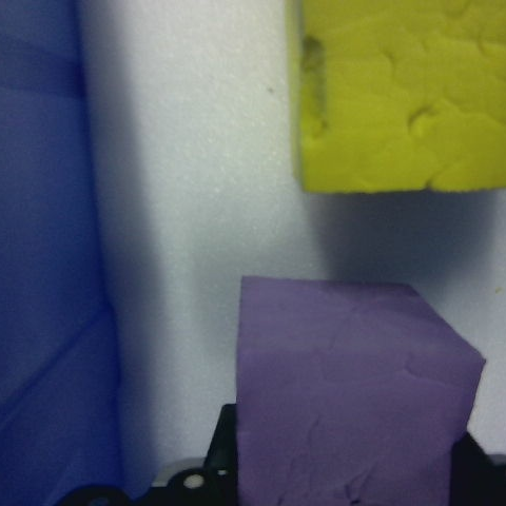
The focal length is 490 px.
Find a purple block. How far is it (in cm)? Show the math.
Location: (352, 390)
Edges: (236, 391), (475, 391)
Span in the image = 475 - 236 = 239 px
Real span ≈ 5.9 cm
Distance from the camera = focal length * real span / span in the image = 490 * 5.9 / 239 = 12.1 cm
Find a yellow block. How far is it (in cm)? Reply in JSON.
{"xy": [425, 95], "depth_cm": 11.4}
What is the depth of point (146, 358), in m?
0.188
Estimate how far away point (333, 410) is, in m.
0.122
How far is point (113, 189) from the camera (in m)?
0.171
